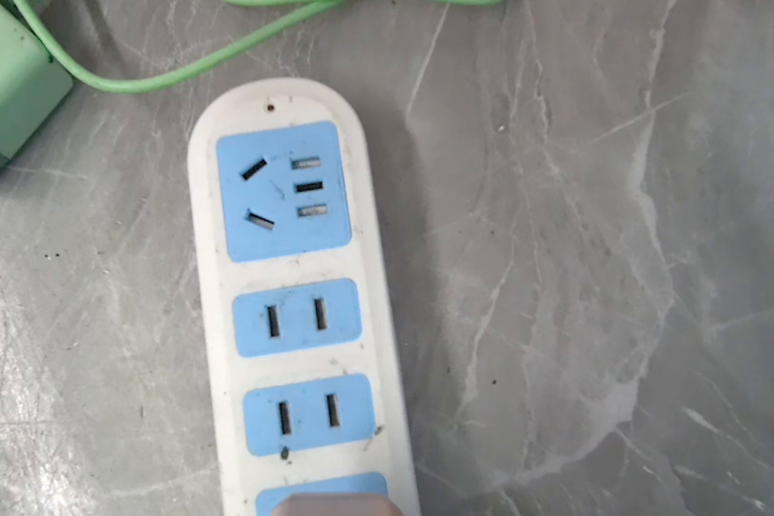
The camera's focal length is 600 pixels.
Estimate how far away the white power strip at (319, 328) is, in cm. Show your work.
Physical span ~ 5.0 cm
Opposite edges: (206, 344), (390, 318)
Span in the image = sqrt((390 - 206)**2 + (344 - 318)**2) = 186 px
Depth = focal length * physical span / span in the image = 600 * 5.0 / 186 = 16.1 cm
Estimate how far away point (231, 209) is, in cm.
16.4
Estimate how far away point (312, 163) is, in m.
0.166
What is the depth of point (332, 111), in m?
0.167
